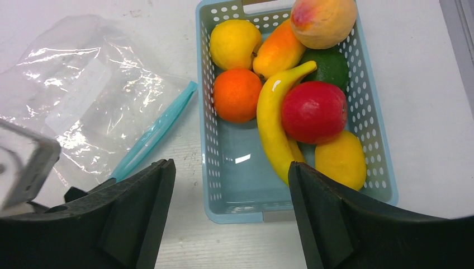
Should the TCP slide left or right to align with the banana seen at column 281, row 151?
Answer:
right
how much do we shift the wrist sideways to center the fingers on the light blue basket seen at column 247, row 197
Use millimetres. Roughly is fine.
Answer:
right by 22
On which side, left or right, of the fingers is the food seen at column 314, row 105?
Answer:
right
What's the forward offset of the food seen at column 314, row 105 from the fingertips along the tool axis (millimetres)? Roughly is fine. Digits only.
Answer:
113
